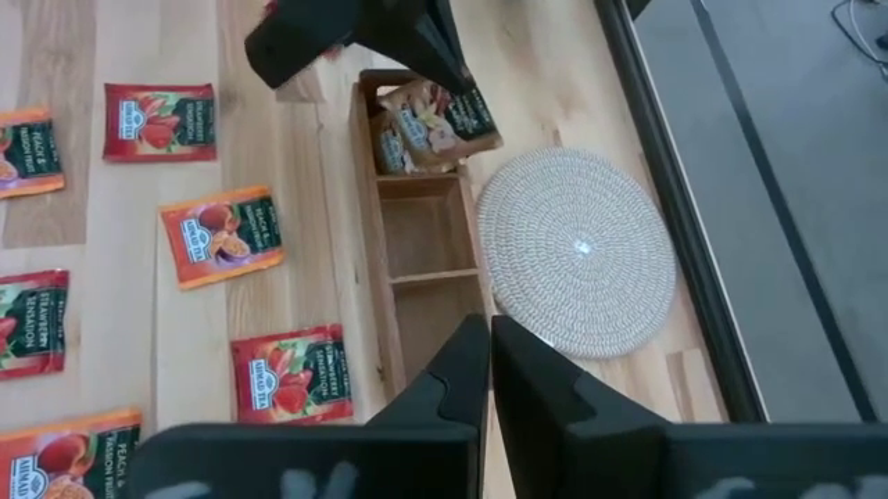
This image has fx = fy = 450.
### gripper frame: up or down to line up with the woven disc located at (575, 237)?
down

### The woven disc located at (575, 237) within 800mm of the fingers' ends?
yes

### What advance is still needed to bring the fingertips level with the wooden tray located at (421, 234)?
about 25cm

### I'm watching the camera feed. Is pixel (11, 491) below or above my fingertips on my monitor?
below

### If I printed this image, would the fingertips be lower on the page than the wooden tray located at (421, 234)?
yes

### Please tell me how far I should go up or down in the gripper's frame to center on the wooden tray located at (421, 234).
down by 6cm

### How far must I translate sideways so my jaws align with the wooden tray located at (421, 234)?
left by 3cm

